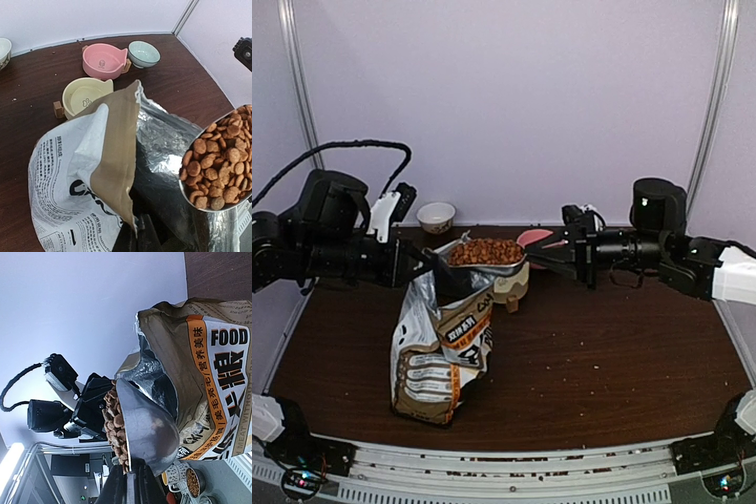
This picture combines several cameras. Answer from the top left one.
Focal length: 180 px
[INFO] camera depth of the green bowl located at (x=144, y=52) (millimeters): 578
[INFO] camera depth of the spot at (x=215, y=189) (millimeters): 89
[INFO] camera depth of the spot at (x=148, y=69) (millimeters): 591
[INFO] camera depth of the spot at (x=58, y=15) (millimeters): 464
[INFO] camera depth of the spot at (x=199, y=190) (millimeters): 93
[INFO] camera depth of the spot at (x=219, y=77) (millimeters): 727
